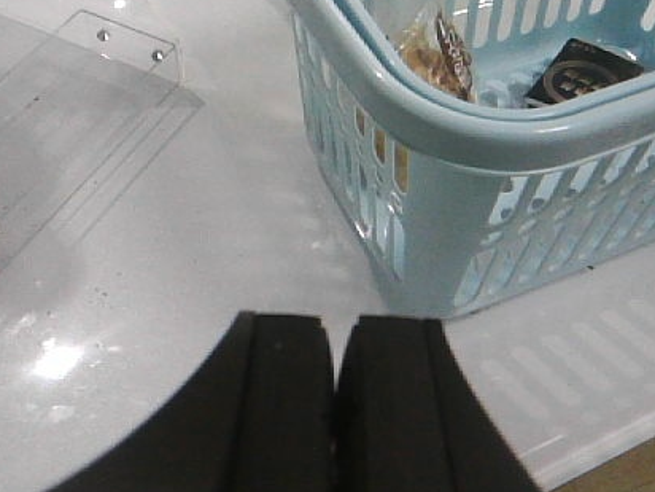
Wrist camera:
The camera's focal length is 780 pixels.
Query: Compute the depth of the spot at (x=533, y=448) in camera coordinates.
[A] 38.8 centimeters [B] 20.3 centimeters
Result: [A] 38.8 centimeters
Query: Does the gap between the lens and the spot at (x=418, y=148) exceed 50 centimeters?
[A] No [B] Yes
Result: [A] No
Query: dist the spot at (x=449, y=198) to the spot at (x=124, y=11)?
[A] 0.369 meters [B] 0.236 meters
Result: [A] 0.369 meters
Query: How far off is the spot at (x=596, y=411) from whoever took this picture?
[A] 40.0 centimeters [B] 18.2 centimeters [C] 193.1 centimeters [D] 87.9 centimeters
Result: [A] 40.0 centimeters
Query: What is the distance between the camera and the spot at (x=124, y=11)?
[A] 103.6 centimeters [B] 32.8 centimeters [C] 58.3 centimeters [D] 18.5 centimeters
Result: [C] 58.3 centimeters
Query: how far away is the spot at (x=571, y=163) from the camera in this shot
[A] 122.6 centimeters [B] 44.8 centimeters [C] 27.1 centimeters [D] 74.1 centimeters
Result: [C] 27.1 centimeters
